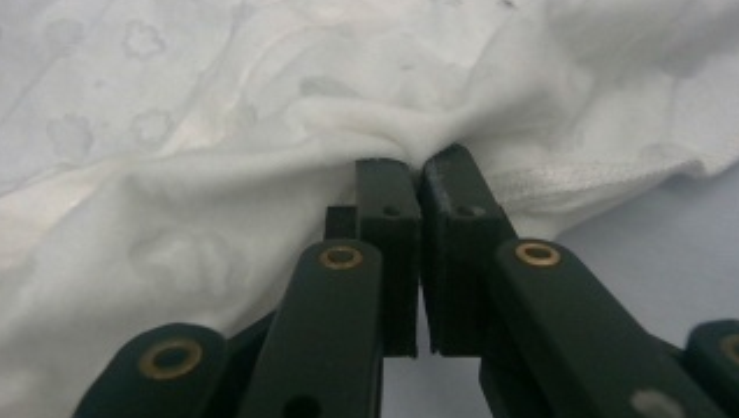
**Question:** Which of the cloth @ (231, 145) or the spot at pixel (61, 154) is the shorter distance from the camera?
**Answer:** cloth @ (231, 145)

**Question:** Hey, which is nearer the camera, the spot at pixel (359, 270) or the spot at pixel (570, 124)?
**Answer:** spot at pixel (359, 270)

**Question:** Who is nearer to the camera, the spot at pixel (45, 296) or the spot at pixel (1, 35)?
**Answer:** spot at pixel (45, 296)

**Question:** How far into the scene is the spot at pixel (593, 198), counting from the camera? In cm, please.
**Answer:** 9.6

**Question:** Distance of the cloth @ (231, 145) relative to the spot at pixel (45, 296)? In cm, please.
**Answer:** 4.6

